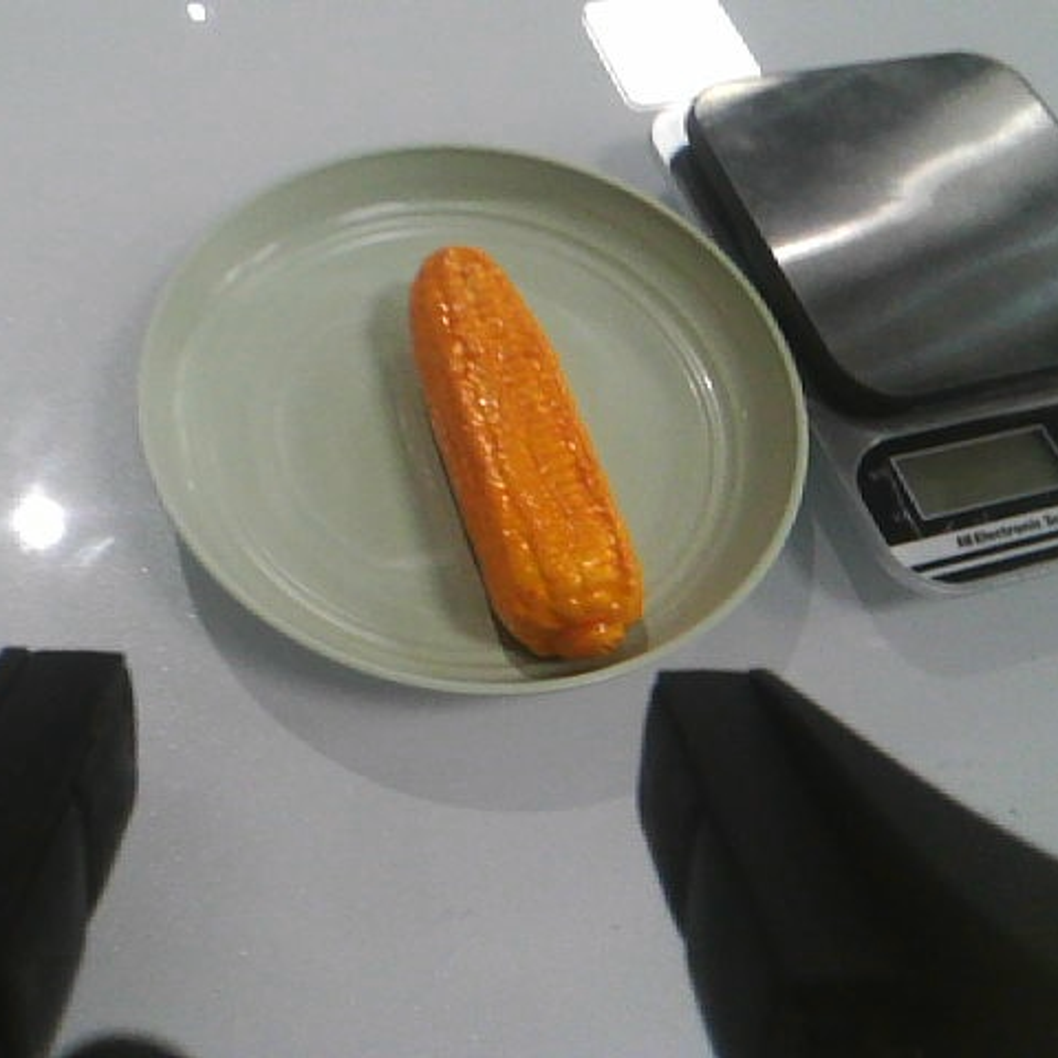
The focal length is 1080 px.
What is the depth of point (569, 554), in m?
0.277
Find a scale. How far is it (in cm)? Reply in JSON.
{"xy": [909, 208], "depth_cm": 35.9}
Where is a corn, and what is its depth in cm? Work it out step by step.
Pixel: (552, 541)
Opposite edges: (447, 476), (585, 430)
Size in pixels = sqrt((585 - 447)^2 + (476 - 430)^2) = 145 px
Real size: about 4.0 cm
Depth = focal length * real size / size in pixels = 1080 * 4.0 / 145 = 29.8 cm
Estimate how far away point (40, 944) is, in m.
0.080
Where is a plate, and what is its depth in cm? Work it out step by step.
Pixel: (287, 435)
Opposite edges: (139, 419), (803, 419)
Size in pixels = 803 - 139 = 664 px
Real size: about 19.3 cm
Depth = focal length * real size / size in pixels = 1080 * 19.3 / 664 = 31.4 cm
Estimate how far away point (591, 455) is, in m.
0.293
